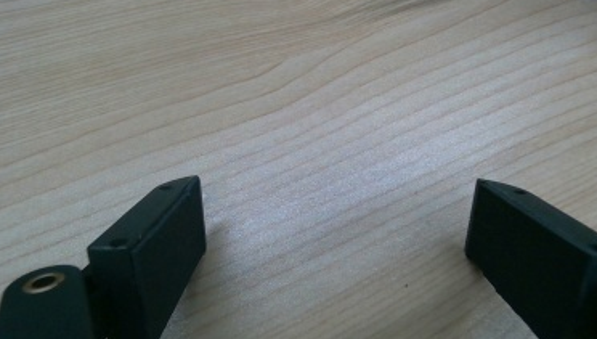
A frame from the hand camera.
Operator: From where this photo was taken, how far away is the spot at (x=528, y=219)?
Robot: 6.9 centimetres
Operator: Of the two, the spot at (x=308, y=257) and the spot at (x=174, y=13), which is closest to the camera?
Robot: the spot at (x=308, y=257)
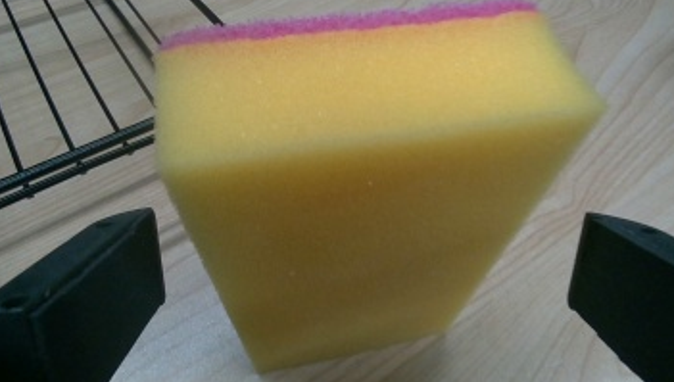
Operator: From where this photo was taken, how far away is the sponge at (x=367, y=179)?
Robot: 6.4 centimetres
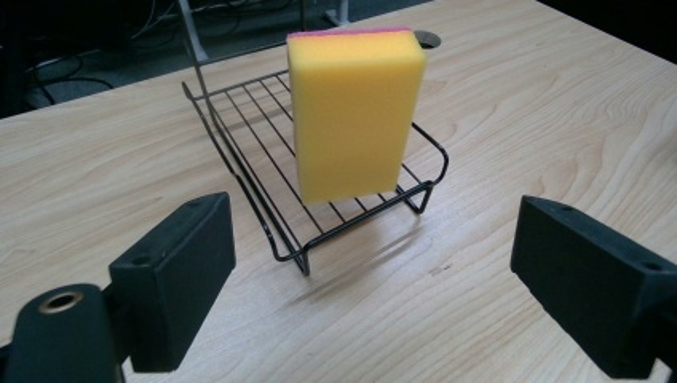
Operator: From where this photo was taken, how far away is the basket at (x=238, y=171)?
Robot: 31.0 centimetres
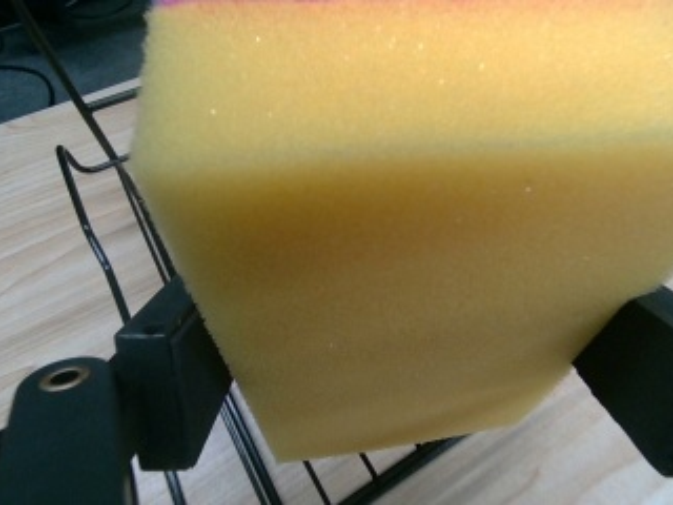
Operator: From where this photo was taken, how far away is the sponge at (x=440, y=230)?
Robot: 4.3 centimetres
